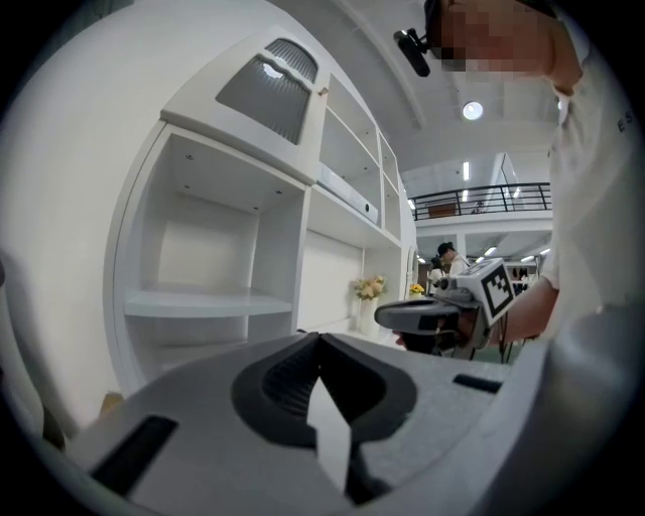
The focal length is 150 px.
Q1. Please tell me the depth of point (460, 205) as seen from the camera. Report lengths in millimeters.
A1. About 3404 mm.

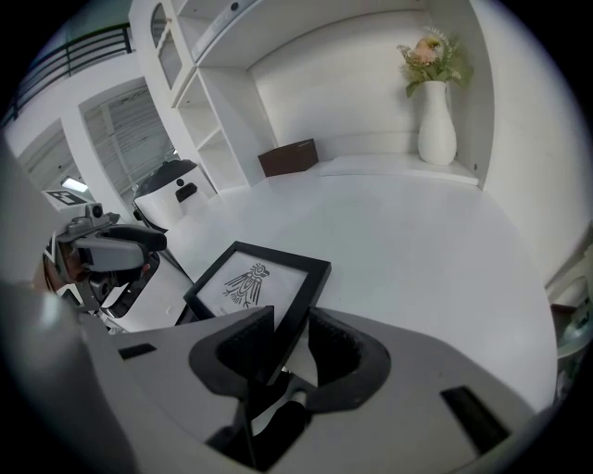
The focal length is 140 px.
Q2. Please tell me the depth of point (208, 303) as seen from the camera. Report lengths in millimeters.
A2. About 142 mm.

